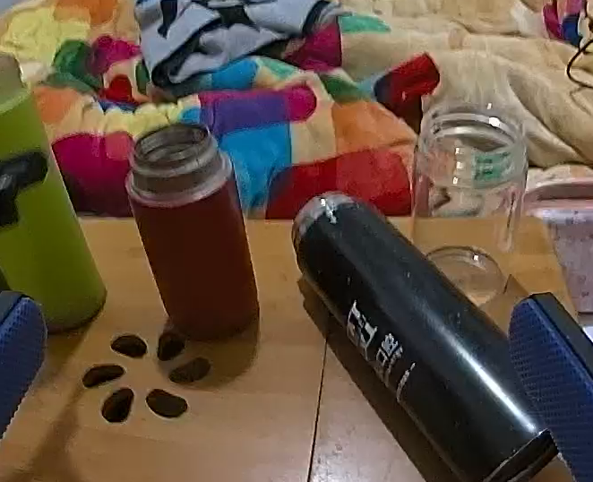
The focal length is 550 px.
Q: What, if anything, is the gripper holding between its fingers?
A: The gripper does not appear to be holding anything, as its two fingers are spread wide apart.
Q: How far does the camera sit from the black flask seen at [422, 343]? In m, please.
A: Its depth is about 0.260 m.
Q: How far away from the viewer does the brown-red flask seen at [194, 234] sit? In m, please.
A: The depth is 0.296 m.
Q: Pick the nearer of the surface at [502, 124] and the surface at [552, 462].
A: The surface at [552, 462], I think.
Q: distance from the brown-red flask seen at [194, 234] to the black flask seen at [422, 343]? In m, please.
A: Somewhere around 0.132 m.
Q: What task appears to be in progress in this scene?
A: The gripper appears to be positioned to handle one of the bottles on the wooden table.
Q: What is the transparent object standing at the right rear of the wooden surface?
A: A clear, open-topped jar or bottle
